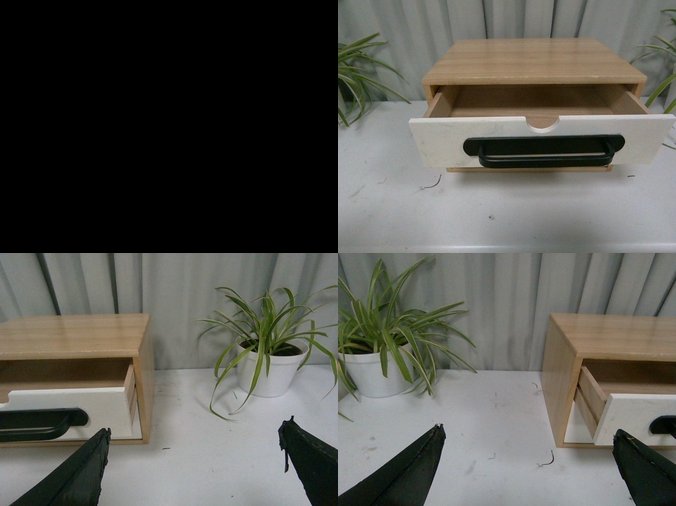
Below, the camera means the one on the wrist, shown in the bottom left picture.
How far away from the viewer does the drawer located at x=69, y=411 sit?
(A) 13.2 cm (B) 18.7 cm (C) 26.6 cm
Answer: C
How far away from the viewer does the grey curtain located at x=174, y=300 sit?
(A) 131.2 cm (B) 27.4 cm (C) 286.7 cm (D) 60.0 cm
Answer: D
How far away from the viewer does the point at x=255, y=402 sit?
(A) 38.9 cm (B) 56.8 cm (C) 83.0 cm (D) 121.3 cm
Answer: B
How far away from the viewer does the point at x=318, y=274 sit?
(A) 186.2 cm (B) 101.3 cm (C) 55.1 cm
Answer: C
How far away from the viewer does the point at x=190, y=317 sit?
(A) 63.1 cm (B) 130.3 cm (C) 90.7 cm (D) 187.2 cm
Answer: A
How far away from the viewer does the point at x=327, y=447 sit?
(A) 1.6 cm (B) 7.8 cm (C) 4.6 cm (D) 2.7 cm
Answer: B
